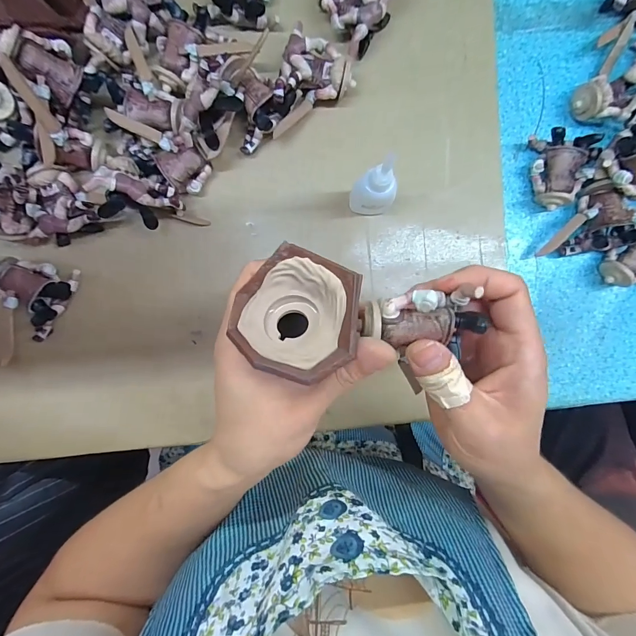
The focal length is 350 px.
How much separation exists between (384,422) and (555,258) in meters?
0.209

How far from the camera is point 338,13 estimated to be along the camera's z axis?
0.896 feet

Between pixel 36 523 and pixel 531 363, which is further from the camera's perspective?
pixel 36 523

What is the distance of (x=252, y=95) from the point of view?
0.266 m

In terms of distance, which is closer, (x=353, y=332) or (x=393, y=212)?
(x=353, y=332)

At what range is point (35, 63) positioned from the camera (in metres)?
0.233

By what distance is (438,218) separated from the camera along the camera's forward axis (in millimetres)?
304

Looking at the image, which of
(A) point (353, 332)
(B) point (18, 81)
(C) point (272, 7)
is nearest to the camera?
(A) point (353, 332)

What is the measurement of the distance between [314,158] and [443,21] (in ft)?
0.514

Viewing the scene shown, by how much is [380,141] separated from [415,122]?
34mm

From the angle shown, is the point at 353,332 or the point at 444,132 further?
the point at 444,132

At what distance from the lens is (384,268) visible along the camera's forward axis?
0.997 ft

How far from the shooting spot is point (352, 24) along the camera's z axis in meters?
0.269

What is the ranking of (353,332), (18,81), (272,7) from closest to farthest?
(353,332) < (18,81) < (272,7)

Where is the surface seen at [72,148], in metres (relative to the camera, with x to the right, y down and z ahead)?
(-0.184, -0.127, 0.263)

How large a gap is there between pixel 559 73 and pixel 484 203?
127 millimetres

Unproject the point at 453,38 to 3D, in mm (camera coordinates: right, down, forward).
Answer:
(115, -236, 295)

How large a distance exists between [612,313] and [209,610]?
0.379m

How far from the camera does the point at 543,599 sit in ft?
0.697

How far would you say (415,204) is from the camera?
0.303m

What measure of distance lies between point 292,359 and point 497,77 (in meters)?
0.311

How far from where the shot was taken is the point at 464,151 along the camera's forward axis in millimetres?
302

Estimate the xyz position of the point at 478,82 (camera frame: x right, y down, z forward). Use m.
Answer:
(0.137, -0.201, 0.299)
